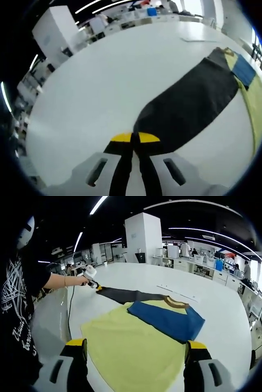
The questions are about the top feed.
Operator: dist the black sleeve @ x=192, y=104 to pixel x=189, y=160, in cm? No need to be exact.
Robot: Estimated: 9 centimetres.
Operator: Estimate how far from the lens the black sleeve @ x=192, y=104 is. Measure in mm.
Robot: Approximately 124 millimetres.
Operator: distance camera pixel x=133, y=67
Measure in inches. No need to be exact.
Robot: About 9 inches.
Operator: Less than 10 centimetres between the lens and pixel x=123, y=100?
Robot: no
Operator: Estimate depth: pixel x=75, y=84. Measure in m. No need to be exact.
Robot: Maybe 0.29 metres.
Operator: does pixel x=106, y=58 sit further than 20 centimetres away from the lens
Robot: yes
